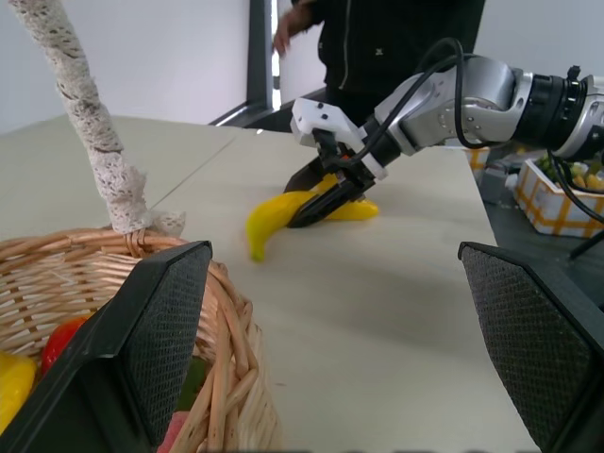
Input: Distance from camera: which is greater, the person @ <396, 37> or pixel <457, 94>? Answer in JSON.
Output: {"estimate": "person @ <396, 37>"}
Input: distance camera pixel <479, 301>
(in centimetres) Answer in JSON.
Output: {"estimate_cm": 9.3}
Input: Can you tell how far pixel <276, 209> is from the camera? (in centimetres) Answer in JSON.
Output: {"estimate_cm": 38.5}
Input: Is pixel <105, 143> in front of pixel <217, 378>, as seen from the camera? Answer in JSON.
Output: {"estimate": false}
